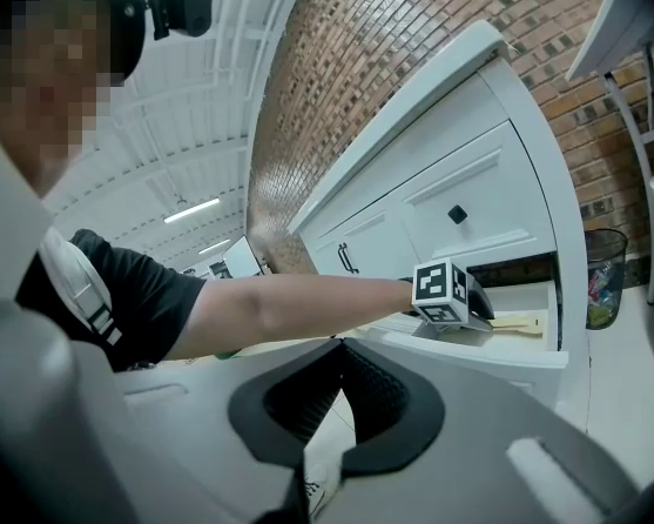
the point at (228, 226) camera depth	456.8 cm
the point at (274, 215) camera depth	278.1 cm
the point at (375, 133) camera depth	31.4 cm
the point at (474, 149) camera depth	20.5 cm
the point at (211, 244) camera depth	482.1 cm
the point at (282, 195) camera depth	217.0 cm
